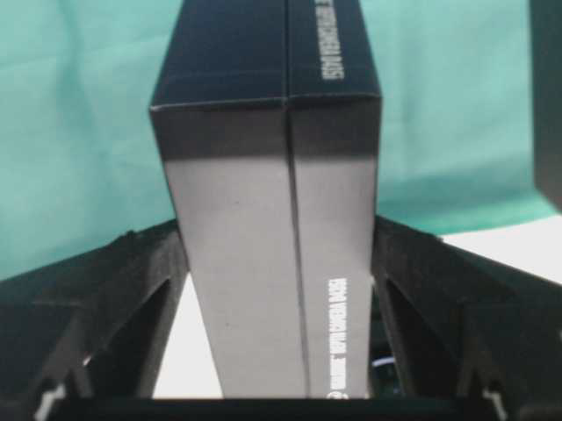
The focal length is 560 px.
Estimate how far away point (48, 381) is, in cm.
8.7
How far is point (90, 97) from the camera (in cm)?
45.8
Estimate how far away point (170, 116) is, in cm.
11.6
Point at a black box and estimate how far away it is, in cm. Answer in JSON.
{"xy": [266, 107], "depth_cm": 11.4}
